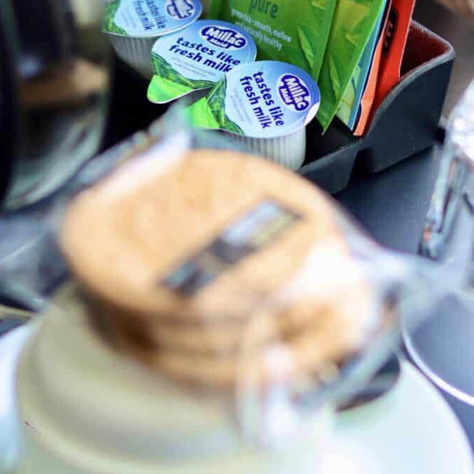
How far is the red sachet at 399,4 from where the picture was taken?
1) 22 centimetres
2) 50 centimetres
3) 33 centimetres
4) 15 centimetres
2)
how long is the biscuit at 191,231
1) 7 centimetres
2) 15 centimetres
1)
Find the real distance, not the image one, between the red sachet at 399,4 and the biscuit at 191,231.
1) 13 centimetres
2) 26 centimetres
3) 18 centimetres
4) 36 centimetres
3)
